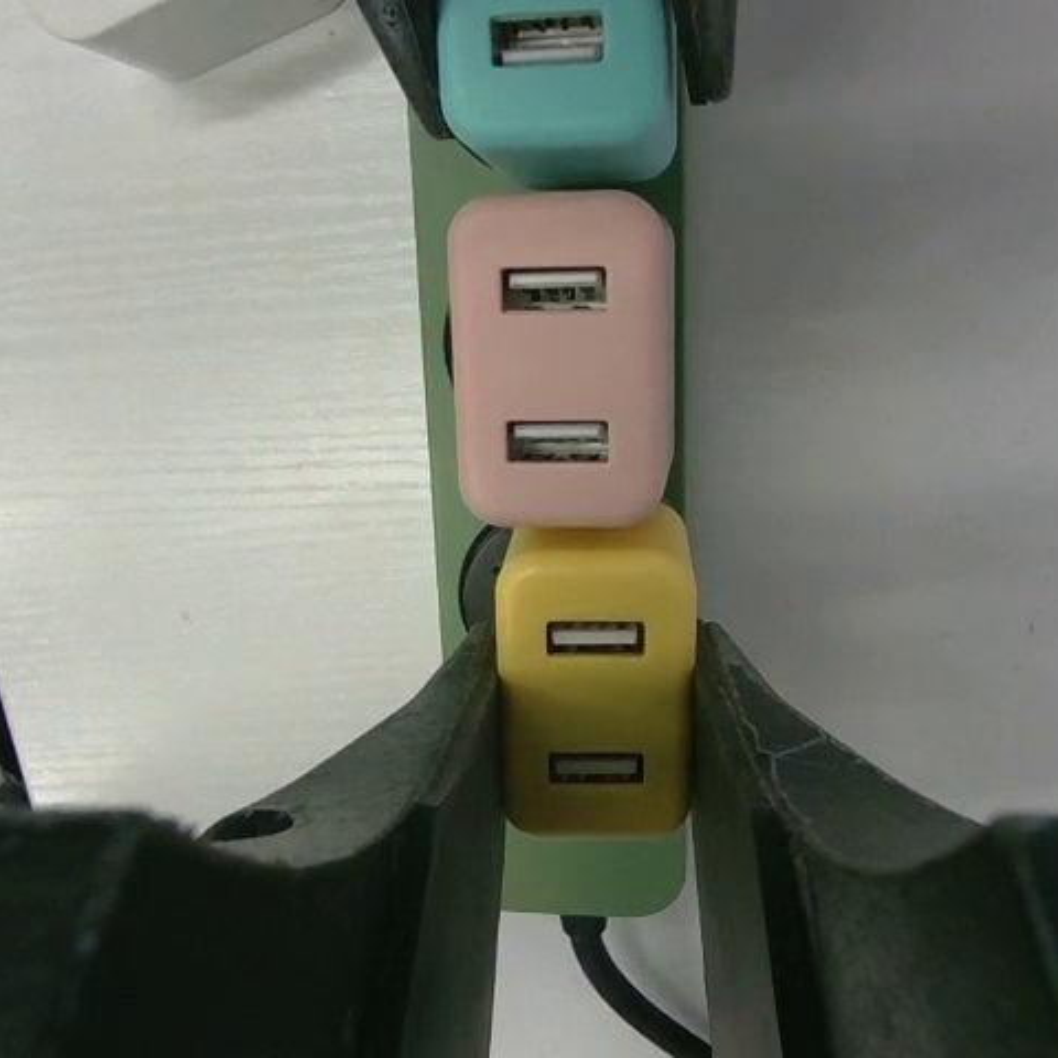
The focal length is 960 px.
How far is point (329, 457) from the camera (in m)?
0.202
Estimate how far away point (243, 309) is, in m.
0.195
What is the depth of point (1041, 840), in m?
0.034
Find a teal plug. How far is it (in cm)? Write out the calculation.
Position in the image: (556, 87)
Opposite edges: (441, 94), (675, 94)
Size in pixels = 675 - 441 = 234 px
Physical size ≈ 2.6 cm
Distance = focal length × physical size / size in pixels = 960 × 2.6 / 234 = 10.7 cm
